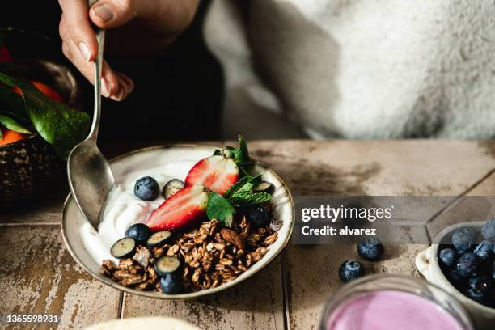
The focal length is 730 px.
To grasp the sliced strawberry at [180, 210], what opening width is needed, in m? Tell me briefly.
Around 0.026 m across.
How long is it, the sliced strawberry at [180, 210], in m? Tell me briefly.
Probably 0.048 m.
